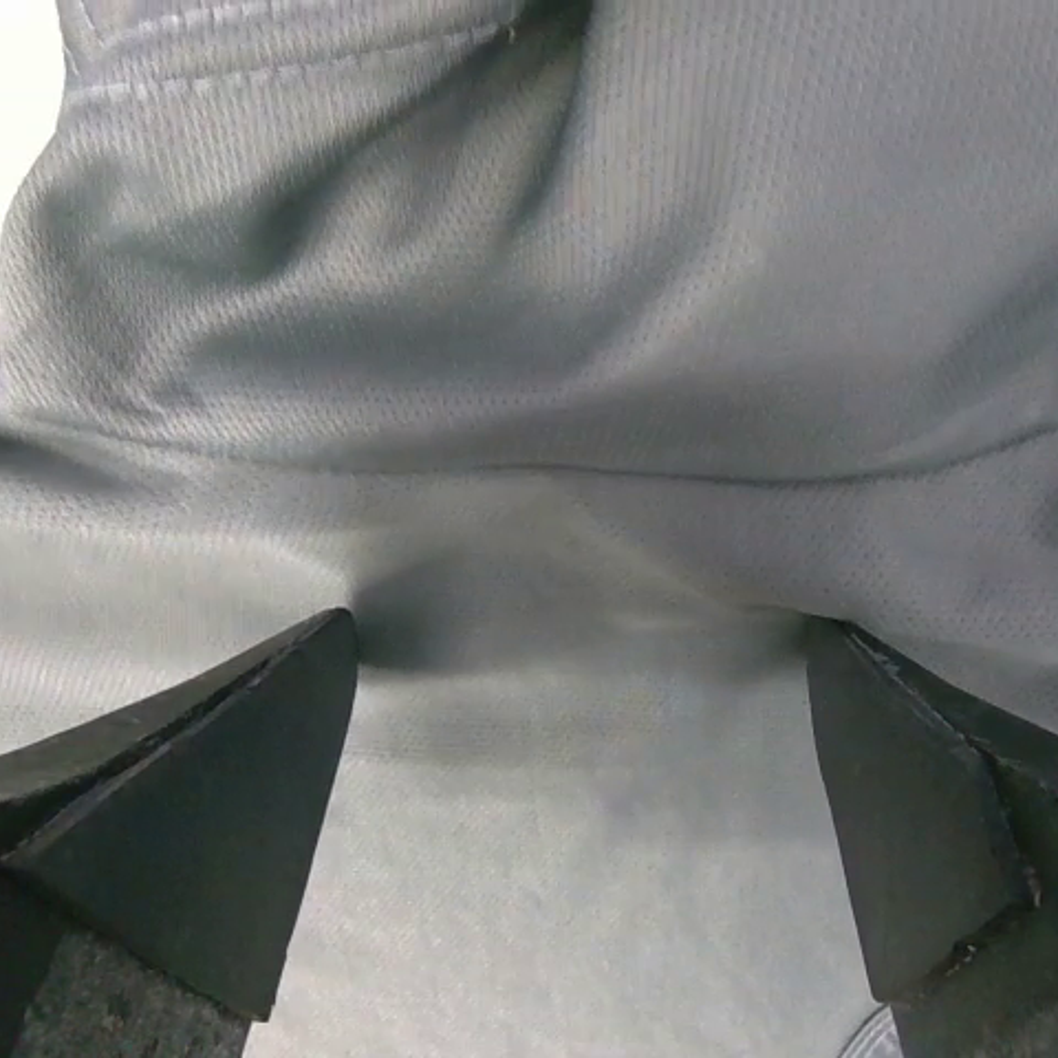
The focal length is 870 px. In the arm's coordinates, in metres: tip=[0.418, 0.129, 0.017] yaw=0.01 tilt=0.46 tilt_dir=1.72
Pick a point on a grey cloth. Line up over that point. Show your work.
Grey cloth: pixel (587, 342)
Going straight down, the gripper lands at: (578, 629)
Gap right in the image ≈ 0.004 m
Gap up in the image ≈ 0.051 m
Image right, in the arm's axes = (cos(yaw), sin(yaw)) = (cos(0.01), sin(0.01)) = (1.000, 0.010)
Image up, in the arm's axes = (-sin(yaw), cos(yaw)) = (-0.010, 1.000)
Move = gap right × image right + gap up × image up = 0.004 × (1.000, 0.010) + 0.051 × (-0.010, 1.000) = (0.003, 0.051) m
New position = tip + move = (0.418, 0.129) + (0.003, 0.051) = (0.421, 0.180) m
Distance to move = √(0.003² + 0.051²) = 0.051 m
Lined up to begin with (within 0.02 m)? 0.051 ≥ 0.02, so no
